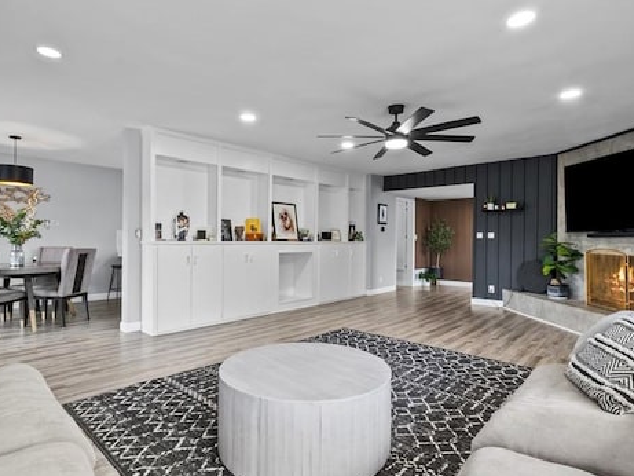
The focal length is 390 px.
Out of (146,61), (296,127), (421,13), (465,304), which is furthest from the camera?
(465,304)

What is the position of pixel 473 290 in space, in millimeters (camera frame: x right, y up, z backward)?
(2773, -947, -6989)

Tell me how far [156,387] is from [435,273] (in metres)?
7.84

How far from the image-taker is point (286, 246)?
6.19 metres

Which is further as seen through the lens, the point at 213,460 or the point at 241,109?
the point at 241,109

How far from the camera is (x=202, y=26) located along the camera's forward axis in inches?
95.0

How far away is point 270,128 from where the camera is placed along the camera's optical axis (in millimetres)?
4644

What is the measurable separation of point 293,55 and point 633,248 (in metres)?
4.67

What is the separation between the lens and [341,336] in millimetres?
4447

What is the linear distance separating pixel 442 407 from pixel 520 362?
143cm

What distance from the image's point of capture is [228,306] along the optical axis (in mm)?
5282

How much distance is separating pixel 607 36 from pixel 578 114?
1.86m

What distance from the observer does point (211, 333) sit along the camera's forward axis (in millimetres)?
4615

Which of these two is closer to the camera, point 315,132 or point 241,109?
point 241,109

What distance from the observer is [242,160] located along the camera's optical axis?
5625 mm

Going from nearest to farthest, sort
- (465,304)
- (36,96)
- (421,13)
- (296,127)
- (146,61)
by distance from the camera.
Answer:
(421,13)
(146,61)
(36,96)
(296,127)
(465,304)

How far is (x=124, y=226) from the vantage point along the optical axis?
15.2ft

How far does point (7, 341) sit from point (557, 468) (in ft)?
16.4

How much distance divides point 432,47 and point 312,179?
164 inches

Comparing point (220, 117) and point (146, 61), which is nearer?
point (146, 61)

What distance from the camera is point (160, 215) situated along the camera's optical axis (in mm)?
5152

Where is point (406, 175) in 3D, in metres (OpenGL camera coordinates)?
(1.78, 1.24, -7.91)

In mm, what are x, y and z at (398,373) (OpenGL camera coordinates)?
(666, -1118, -3219)
